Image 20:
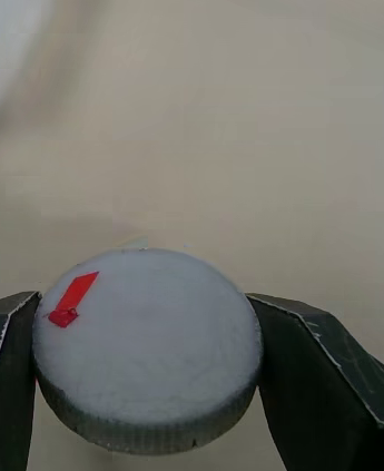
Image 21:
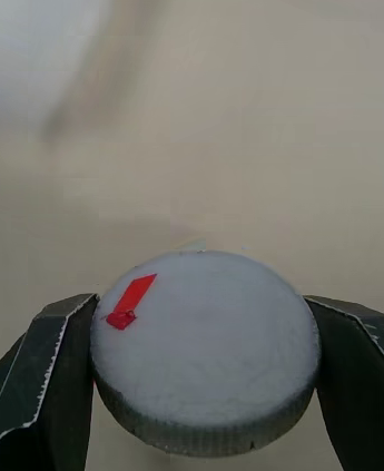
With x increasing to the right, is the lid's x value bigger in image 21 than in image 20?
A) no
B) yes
B) yes
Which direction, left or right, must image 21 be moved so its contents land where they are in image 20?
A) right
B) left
B) left
